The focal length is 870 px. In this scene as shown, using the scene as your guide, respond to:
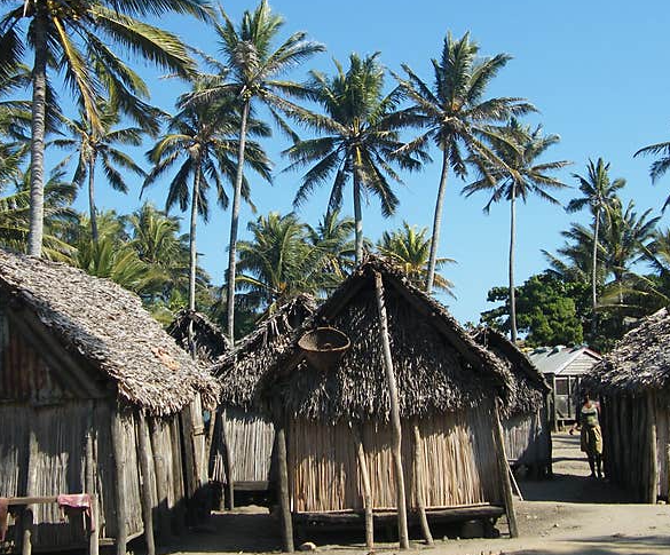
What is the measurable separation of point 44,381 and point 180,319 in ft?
33.6

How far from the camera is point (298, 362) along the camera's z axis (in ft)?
44.4

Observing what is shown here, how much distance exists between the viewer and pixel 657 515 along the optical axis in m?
16.0

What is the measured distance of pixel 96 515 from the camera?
1263 centimetres

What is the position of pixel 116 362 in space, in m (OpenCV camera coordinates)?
(-3.15, 1.22, 12.51)

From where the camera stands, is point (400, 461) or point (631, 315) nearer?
point (400, 461)

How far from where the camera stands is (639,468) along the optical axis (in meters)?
18.2

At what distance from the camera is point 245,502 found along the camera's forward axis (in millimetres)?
21127

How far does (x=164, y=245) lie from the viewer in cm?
5338

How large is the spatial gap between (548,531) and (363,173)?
26404mm

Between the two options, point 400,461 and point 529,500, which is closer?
point 400,461

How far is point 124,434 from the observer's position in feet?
43.4

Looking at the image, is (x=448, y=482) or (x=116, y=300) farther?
(x=116, y=300)

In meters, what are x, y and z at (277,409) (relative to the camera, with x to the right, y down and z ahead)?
(-0.90, 2.07, 13.78)

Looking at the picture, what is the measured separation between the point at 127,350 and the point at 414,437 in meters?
4.72

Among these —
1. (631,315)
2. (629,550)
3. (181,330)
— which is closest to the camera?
(629,550)

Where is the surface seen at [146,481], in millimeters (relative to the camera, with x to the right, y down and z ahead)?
(-2889, 3109, 13368)

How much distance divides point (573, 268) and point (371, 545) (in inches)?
1731

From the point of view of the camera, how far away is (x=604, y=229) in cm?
5412

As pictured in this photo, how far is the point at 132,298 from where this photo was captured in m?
18.7

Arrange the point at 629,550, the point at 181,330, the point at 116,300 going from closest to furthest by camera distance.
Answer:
the point at 629,550
the point at 116,300
the point at 181,330

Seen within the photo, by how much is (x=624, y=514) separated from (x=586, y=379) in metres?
5.88

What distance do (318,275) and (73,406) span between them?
113 ft
